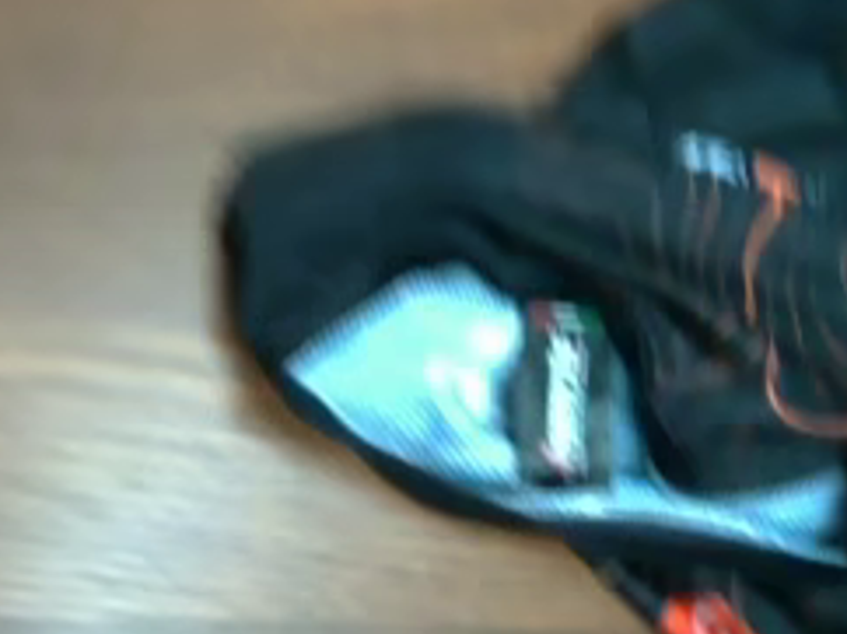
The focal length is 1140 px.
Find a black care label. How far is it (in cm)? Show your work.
Position in the image: (565, 369)
Edges: (558, 485), (564, 303)
Size in the image = sqrt((564 - 558)^2 + (485 - 303)^2) = 182 px
Physical size ≈ 5.1 cm
Distance from the camera = focal length * physical size / size in the image = 1140 * 5.1 / 182 = 31.9 cm
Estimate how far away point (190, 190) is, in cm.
30.9
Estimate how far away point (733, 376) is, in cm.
33.5
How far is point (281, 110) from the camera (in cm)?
32.3
